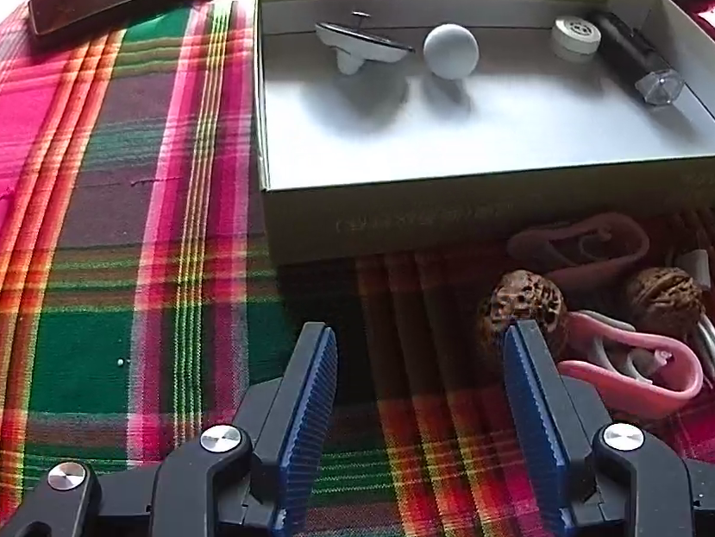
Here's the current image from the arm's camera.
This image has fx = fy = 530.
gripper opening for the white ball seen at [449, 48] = 0.026 metres.
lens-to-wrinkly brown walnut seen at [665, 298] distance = 0.154 metres.
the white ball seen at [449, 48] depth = 0.237 metres.
